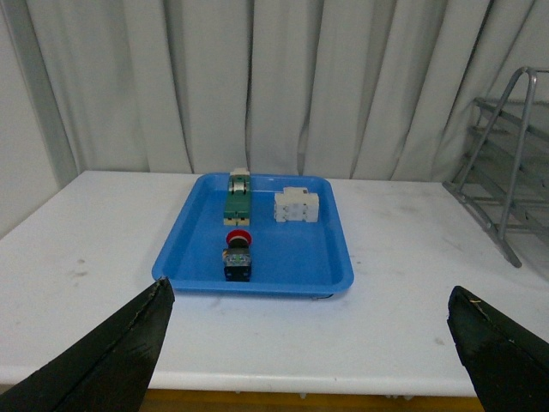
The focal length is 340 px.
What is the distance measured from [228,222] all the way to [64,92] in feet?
1.400

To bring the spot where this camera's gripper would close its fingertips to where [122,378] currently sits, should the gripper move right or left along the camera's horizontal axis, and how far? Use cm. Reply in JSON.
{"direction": "left", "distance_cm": 4.2}

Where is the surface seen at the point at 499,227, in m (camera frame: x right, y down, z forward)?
(0.383, 0.027, 0.577)

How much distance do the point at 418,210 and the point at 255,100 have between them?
15.06 inches

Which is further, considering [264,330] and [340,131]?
[340,131]

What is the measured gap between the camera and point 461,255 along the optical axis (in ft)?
1.792

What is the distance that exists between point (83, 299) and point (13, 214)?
0.271 metres

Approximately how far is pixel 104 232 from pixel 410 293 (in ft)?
1.617

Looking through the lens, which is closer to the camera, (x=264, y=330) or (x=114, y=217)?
(x=264, y=330)

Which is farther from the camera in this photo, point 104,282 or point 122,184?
point 122,184

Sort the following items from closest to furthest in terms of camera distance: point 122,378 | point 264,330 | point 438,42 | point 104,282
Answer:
1. point 122,378
2. point 264,330
3. point 104,282
4. point 438,42

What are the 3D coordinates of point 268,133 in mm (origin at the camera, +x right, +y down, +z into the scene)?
(-13, -161, 711)

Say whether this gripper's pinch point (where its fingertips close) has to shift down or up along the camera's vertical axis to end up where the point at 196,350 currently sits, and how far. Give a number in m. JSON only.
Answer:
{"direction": "down", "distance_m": 0.136}

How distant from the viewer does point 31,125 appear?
615 millimetres

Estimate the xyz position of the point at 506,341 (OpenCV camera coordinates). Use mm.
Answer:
(52, 29, 76)

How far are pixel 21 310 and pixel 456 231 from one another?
67.3 centimetres

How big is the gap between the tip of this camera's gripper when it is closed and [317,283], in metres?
0.391

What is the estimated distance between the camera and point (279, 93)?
0.668 meters

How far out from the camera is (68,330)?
1.322ft

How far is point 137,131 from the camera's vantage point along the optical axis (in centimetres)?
71.6

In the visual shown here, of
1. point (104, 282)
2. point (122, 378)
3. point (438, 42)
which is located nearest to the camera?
point (122, 378)

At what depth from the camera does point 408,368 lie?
37.2cm

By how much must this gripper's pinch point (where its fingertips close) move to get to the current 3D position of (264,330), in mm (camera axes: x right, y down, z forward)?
(-21, 122, 309)

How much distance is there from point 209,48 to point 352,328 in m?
0.522

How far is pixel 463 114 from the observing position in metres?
0.673

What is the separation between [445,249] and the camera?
56.1 centimetres

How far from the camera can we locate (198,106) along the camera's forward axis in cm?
67.3
